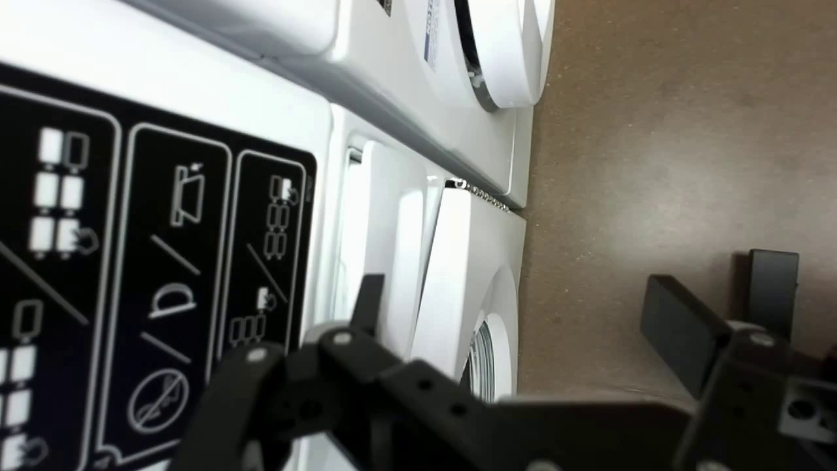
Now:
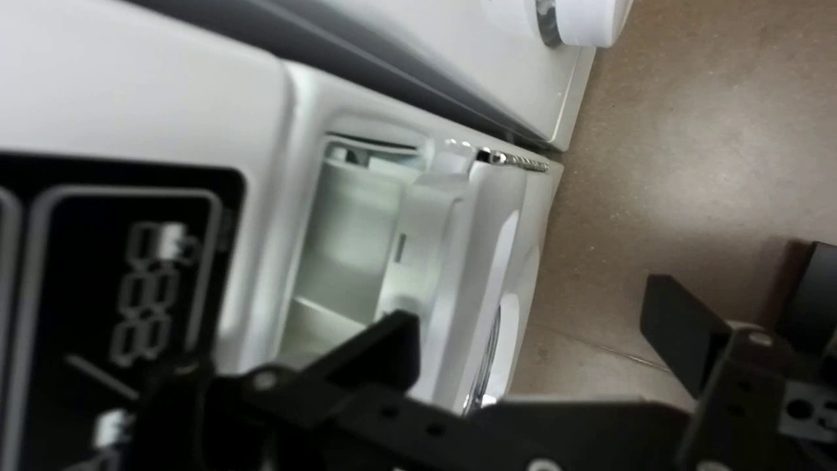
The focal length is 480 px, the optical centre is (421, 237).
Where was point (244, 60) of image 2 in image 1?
[312, 96]
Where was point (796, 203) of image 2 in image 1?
[728, 220]
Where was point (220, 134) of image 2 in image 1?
[305, 133]
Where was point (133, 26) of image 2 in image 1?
[269, 77]
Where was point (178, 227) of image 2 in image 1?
[288, 182]
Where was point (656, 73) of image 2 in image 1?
[586, 133]
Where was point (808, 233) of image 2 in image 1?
[745, 244]
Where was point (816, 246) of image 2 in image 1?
[753, 253]
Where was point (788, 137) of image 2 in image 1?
[706, 167]
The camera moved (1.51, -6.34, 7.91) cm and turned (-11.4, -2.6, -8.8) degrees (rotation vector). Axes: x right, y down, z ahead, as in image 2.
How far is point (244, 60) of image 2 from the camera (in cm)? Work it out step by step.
Match in image 1: (312, 96)
Lens distortion: small
Corrected for the turn = (312, 96) rotated by (11.4, 2.6, 8.8) degrees = (358, -29)
Parallax in x = 358 - 244 = 114 px
Pixels from centre = 358 - 421 = -63 px
Depth = (focal length * move right - pixels from centre * move ahead) / parallax = (480 * 1.51 - (-63) * 7.91) / 114 = (724.8 - (-498.33)) / 114 = 1223.13 / 114 = 10.7 cm
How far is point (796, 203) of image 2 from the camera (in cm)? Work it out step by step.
Match in image 1: (728, 220)
Lens distortion: small
Corrected for the turn = (728, 220) rotated by (11.4, 2.6, 8.8) degrees = (772, 173)
Parallax in y = 173 - 203 = -30 px
Pixels from centre = 173 - 237 = -64 px
Depth = (focal length * move down - pixels from centre * move ahead) / parallax = (480 * (-6.34) - (-64) * 7.91) / (-30) = (-3043.2 - (-506.24)) / (-30) = -2536.96 / (-30) = 84.6 cm
